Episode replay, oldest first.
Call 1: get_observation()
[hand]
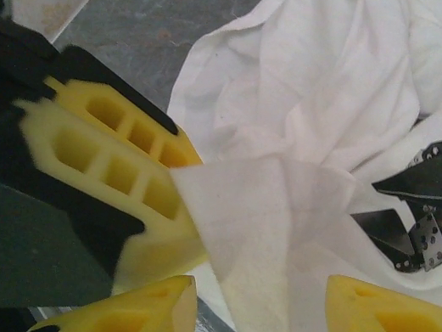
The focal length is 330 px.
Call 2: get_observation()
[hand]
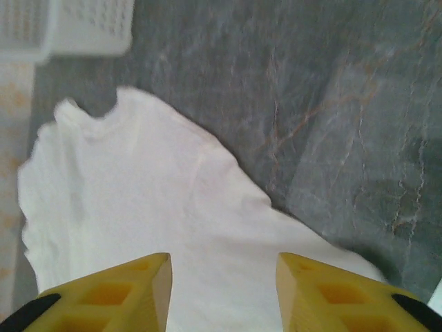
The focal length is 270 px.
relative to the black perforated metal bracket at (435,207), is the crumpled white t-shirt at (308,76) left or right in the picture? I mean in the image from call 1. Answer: left
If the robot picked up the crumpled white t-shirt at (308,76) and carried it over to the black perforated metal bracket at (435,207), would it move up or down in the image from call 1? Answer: down
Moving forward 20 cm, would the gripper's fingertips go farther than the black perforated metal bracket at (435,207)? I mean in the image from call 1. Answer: yes
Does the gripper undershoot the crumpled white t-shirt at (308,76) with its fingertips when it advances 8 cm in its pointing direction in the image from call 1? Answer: yes
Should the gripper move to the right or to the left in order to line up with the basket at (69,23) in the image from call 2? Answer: left
